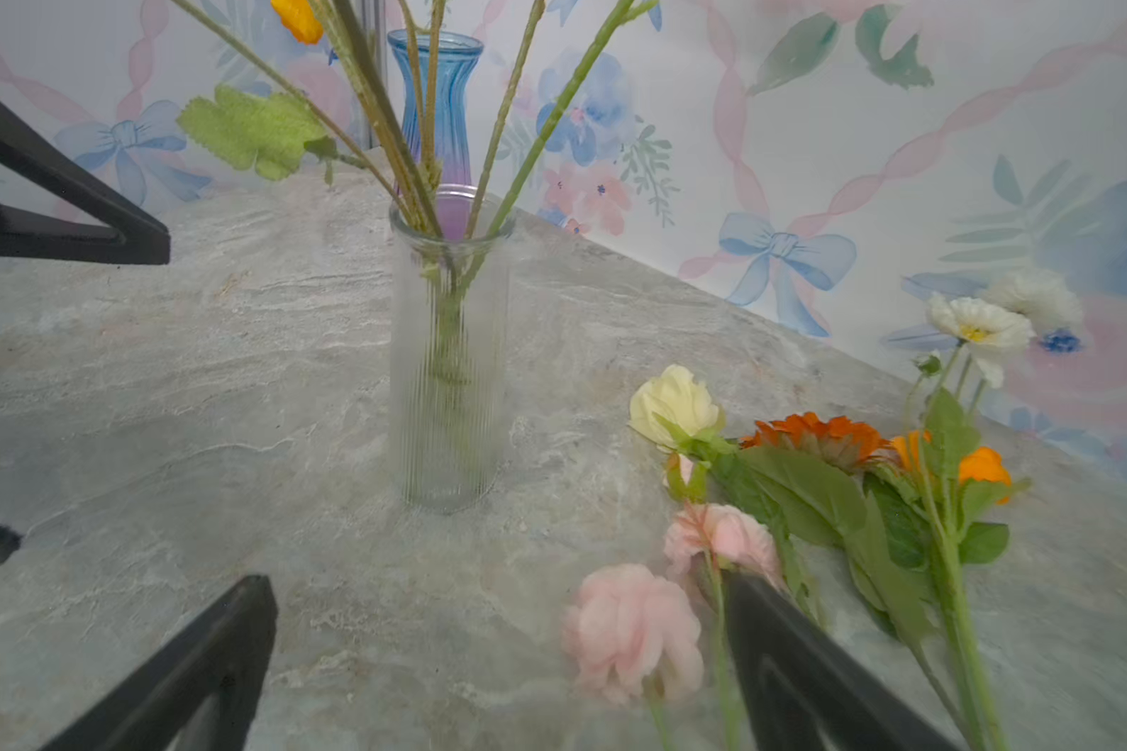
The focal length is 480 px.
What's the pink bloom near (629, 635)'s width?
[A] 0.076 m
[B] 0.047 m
[A] 0.076 m
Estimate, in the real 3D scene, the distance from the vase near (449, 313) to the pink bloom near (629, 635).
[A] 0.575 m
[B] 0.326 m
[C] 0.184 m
[C] 0.184 m
